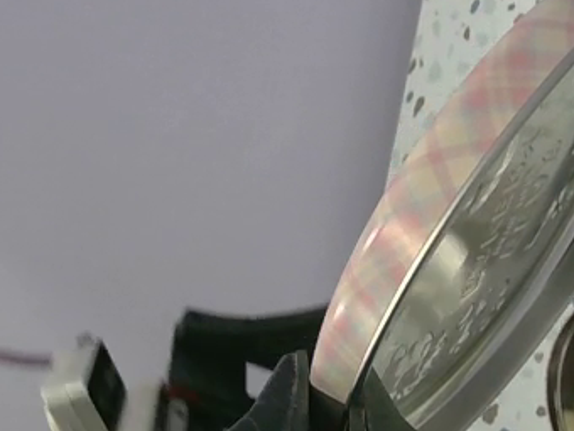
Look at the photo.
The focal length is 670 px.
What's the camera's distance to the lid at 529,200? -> Approximately 6.9 inches
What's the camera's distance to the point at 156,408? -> Approximately 14.4 inches
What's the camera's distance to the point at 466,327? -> Approximately 7.6 inches
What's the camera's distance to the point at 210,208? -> Approximately 31.3 inches
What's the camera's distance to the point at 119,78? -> Approximately 28.9 inches
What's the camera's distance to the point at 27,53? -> Approximately 27.6 inches
